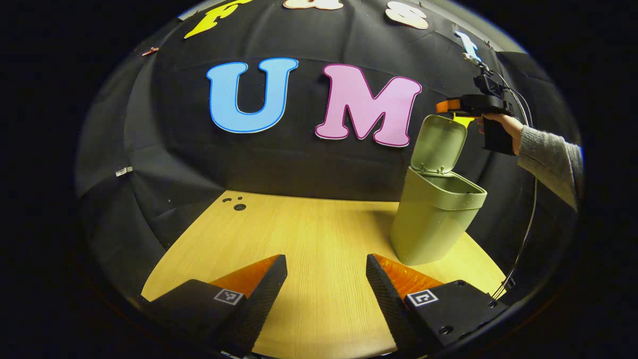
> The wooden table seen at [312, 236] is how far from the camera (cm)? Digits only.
52.7
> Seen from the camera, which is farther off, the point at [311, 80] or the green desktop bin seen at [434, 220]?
point at [311, 80]
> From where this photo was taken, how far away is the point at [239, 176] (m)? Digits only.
0.655
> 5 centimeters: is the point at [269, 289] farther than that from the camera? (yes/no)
yes
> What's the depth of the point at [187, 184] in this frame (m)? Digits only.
0.607
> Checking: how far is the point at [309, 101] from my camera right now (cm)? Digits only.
48.2
